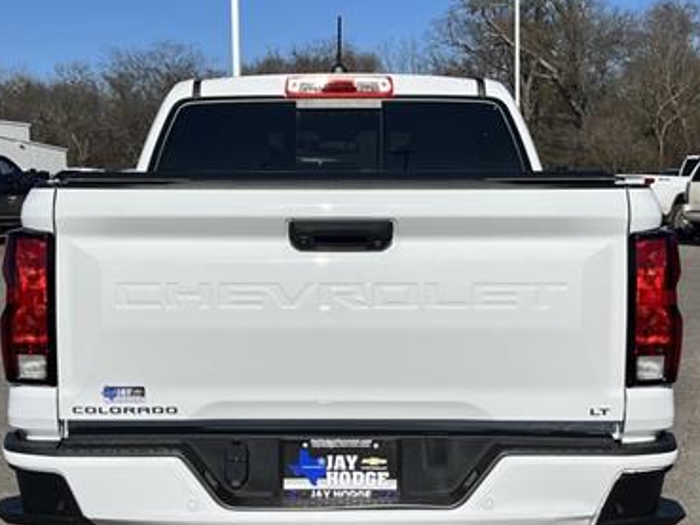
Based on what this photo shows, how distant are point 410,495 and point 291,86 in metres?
2.61

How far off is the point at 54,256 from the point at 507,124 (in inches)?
114

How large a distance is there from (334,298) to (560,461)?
2.80 ft

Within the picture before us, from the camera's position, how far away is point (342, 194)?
3565mm

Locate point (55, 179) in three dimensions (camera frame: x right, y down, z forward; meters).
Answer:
(-1.00, -0.28, 3.93)

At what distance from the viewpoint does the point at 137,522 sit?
359 cm

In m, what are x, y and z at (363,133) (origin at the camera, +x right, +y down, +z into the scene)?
(0.07, -0.66, 5.94)

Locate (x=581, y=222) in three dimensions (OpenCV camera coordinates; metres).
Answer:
(0.70, -0.12, 3.55)

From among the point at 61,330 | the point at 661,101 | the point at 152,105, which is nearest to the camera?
the point at 61,330

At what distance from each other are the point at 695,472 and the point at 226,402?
12.6 ft

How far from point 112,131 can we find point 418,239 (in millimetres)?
71775

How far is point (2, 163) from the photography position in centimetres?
2736

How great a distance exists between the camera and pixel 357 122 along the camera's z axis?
19.4ft

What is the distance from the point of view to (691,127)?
49.2 metres

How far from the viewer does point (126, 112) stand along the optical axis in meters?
72.5

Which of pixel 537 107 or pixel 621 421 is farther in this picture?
pixel 537 107

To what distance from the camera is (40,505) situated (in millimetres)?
3627

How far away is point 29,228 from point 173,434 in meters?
0.78

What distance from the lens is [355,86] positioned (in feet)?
18.3

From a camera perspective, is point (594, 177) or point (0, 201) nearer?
point (594, 177)

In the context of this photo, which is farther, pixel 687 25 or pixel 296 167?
pixel 687 25

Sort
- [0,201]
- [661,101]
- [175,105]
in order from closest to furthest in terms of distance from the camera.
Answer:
[175,105] → [0,201] → [661,101]

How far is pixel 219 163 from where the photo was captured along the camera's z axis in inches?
223
